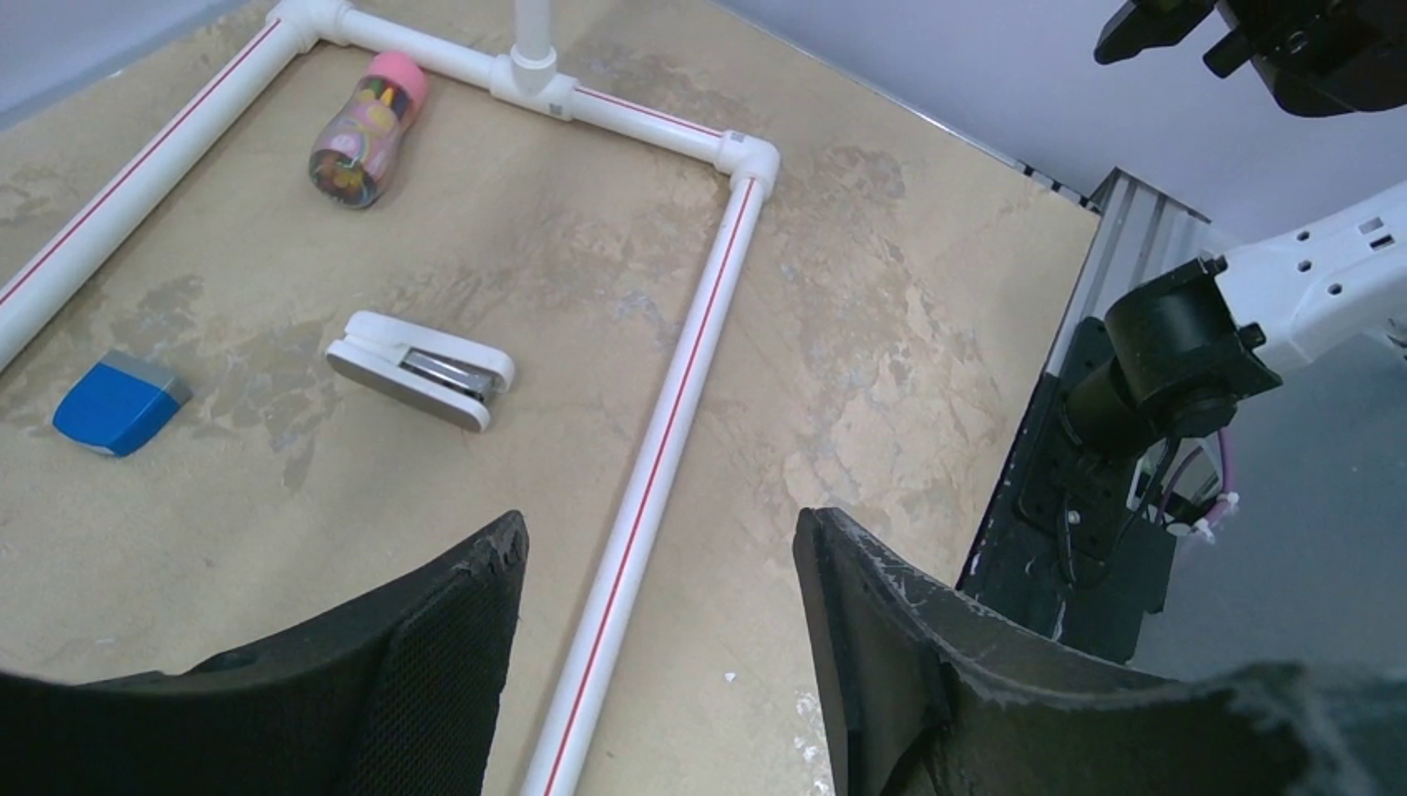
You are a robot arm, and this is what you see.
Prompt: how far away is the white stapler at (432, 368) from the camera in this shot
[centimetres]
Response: 42.3

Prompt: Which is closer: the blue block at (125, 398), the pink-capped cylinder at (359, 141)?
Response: blue block

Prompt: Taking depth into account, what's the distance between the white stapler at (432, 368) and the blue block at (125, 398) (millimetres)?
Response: 160

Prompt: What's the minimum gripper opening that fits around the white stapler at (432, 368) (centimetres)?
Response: 4.7

